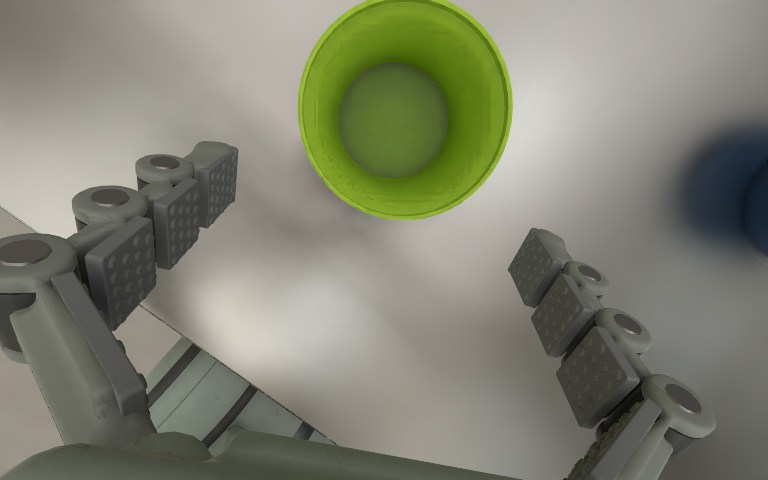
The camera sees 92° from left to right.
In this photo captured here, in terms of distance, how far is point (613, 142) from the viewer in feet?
0.874

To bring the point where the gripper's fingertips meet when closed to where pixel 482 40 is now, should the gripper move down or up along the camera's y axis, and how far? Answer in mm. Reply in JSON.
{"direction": "up", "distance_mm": 79}

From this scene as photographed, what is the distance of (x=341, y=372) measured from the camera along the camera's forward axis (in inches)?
12.07

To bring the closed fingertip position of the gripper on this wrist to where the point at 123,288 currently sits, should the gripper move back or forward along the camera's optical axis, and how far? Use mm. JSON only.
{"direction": "back", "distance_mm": 64}

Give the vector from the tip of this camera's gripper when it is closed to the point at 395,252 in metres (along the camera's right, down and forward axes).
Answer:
(0.008, 0.020, 0.132)

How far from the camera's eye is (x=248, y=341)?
0.970 feet

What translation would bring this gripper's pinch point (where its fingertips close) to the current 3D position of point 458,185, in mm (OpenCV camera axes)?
(38, -17, 41)

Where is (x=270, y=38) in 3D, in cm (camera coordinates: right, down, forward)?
(-7.3, -12.9, 23.9)

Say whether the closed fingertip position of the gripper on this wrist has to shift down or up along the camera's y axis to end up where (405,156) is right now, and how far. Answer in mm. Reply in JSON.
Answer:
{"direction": "up", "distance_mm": 47}

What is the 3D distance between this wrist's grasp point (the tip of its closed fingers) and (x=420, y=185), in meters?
0.084

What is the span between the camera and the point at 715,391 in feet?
1.076

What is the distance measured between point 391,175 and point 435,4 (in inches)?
4.64

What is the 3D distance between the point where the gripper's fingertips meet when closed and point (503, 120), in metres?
0.078

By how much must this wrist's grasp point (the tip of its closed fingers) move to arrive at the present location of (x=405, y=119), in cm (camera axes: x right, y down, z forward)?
(1.4, -7.1, 10.4)

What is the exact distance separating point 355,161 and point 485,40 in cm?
11.9

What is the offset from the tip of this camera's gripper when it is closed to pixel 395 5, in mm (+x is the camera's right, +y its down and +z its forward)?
(5, -92, 14)

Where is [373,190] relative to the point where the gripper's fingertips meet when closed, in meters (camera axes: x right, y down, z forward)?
(-0.006, -0.017, 0.064)

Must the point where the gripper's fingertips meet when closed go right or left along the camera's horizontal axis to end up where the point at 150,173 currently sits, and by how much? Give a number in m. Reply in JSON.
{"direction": "left", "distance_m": 0.066}

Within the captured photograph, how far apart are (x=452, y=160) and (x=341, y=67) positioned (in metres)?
0.082

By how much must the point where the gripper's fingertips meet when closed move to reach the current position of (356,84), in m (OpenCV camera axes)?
(-0.018, -0.092, 0.097)
